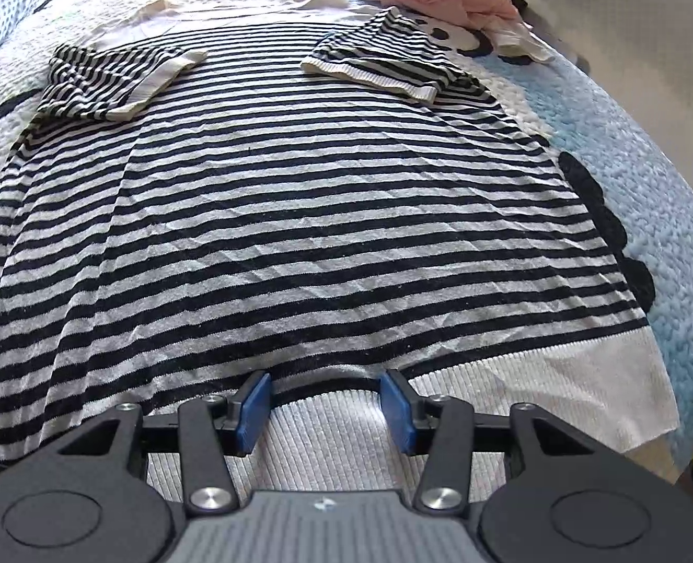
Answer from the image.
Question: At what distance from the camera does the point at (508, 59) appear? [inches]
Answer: 16.2 in

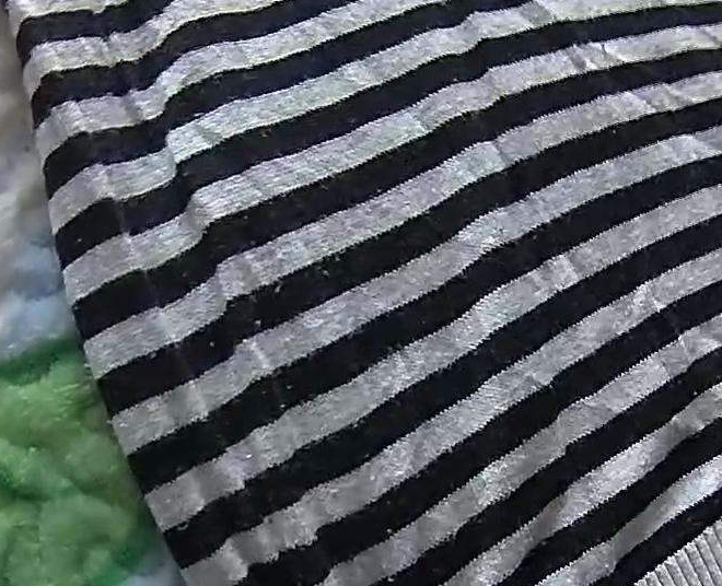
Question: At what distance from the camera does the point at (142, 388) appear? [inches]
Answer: 5.4 in

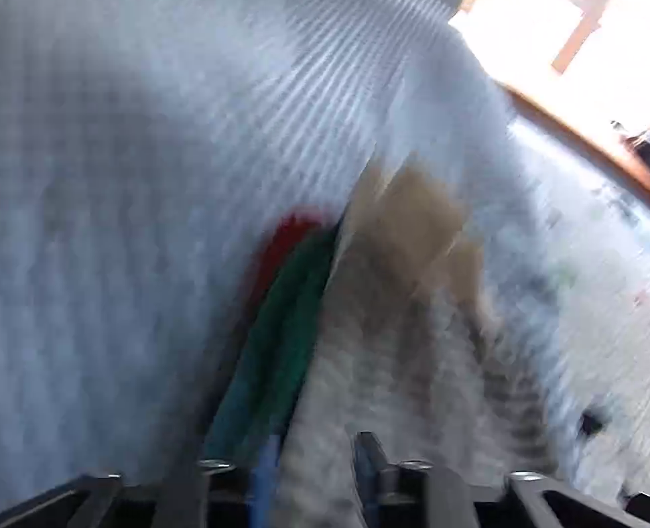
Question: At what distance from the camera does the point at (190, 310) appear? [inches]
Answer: 12.0 in

